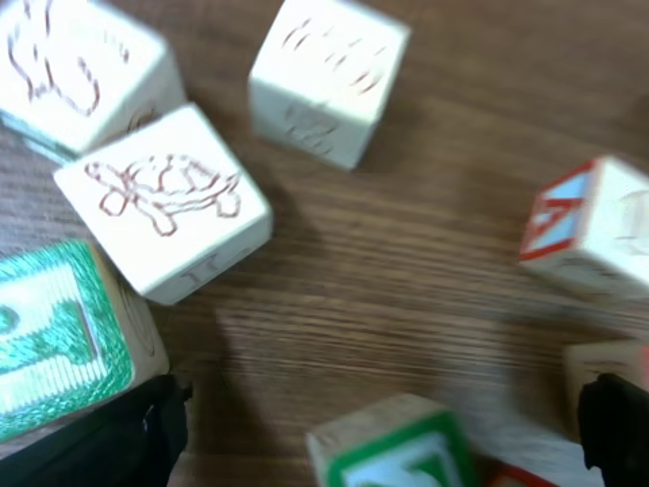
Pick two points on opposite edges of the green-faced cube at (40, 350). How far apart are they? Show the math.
Real size: about 2.9 cm
Endpoints: (5, 260), (65, 414)
Size in pixels = sqrt((65 - 5)^2 + (414 - 260)^2) = 165 px
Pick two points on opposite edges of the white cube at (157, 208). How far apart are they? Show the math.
Real size: about 3.0 cm
Endpoints: (104, 247), (233, 155)
Size in pixels = sqrt((233 - 104)^2 + (247 - 155)^2) = 158 px
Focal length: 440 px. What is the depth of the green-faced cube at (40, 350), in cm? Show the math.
Distance from the camera = focal length * real size / size in pixels = 440 * 2.9 / 165 = 7.7 cm
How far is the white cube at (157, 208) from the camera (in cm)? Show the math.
Distance from the camera = focal length * real size / size in pixels = 440 * 3.0 / 158 = 8.4 cm
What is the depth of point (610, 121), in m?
0.16
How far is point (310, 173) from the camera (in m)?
0.13
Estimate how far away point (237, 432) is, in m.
0.11
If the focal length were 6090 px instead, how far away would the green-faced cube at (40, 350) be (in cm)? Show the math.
Distance from the camera = focal length * real size / size in pixels = 6090 * 2.9 / 165 = 107.0 cm
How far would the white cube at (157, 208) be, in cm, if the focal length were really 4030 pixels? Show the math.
Distance from the camera = focal length * real size / size in pixels = 4030 * 3.0 / 158 = 76.5 cm
